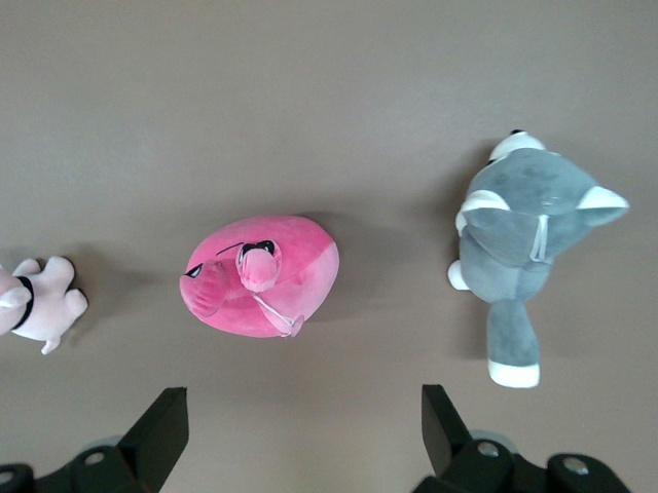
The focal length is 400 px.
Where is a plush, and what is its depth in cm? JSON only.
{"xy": [261, 274], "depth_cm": 36.5}
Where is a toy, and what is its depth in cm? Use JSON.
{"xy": [39, 310], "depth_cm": 54.2}
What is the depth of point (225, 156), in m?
0.53
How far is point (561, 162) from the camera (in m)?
0.36
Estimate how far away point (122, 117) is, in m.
0.54
